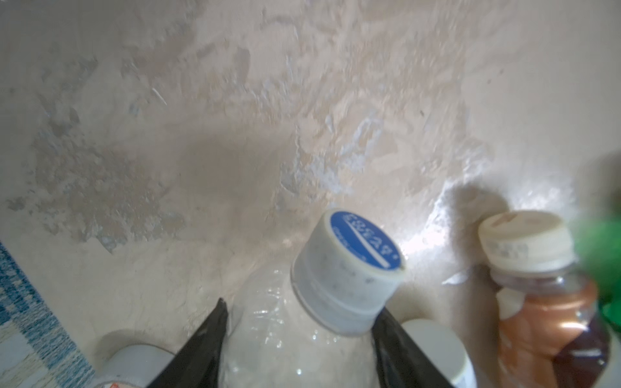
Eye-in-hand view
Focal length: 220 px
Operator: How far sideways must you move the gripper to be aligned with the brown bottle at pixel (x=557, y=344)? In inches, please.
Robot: Right 4.6 in
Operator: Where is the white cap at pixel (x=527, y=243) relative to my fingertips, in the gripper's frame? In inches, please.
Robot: Right 4.1 in, up 0.9 in, forward 0.6 in
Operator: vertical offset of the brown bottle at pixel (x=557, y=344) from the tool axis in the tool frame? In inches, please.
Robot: Down 0.6 in
